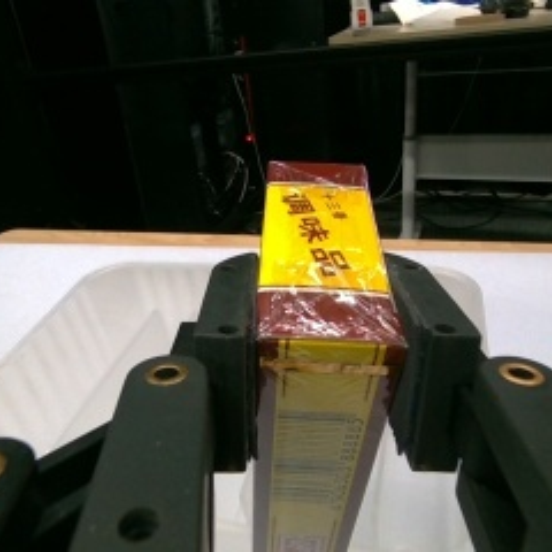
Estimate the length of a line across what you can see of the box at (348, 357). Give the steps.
Physical span ≈ 2.2 cm
Edge pixels: (260, 357), (403, 358)
Apparent span = √((403 − 260)² + (358 − 357)²) = 143 px
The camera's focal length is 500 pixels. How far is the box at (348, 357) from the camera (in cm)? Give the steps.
Depth = focal length × physical span / apparent span = 500 × 2.2 / 143 = 7.7 cm
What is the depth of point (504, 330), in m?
0.356
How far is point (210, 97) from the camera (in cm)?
191.6
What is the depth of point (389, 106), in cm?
173.5
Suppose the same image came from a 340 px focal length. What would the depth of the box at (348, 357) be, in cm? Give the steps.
Depth = focal length × physical span / apparent span = 340 × 2.2 / 143 = 5.2 cm
